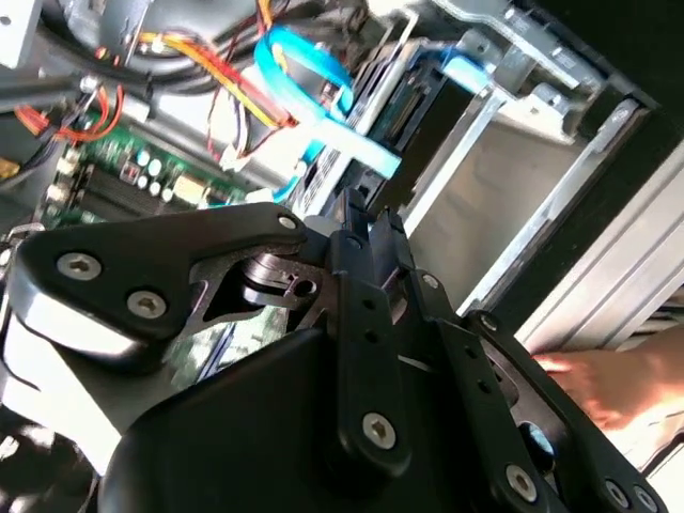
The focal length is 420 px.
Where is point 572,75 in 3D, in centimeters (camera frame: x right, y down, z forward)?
(8.2, -6.4, 14.8)

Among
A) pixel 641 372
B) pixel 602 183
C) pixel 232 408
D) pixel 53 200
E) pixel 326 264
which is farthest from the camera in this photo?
pixel 641 372

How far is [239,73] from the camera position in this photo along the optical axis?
8.87 inches

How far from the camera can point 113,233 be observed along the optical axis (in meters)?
0.080

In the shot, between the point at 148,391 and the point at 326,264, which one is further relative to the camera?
the point at 326,264

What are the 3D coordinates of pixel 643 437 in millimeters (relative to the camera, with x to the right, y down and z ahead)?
(305, 184, 421)

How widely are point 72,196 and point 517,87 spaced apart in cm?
28.2

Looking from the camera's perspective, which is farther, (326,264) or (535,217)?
(535,217)

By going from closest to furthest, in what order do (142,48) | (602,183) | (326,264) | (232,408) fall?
(232,408) < (326,264) < (602,183) < (142,48)

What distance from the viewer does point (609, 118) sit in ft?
0.513

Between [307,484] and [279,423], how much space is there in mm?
10

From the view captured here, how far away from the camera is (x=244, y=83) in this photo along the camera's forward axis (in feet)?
0.741

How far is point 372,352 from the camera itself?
0.266 ft

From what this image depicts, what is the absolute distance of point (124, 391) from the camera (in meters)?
0.067

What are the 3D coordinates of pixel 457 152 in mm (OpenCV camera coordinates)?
(48, -42, 172)

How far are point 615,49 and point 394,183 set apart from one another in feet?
0.286

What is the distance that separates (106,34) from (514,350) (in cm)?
24.9

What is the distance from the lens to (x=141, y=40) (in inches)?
9.01

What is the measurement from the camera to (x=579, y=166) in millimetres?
163

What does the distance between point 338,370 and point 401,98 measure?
0.125 meters

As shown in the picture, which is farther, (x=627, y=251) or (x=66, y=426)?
(x=627, y=251)

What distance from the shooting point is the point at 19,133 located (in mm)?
286
